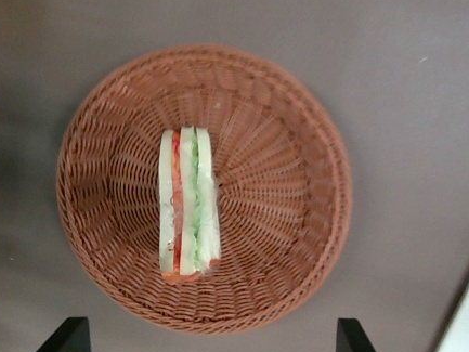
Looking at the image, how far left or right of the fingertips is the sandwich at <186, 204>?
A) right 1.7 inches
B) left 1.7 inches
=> B
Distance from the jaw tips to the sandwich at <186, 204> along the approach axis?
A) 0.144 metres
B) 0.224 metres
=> B
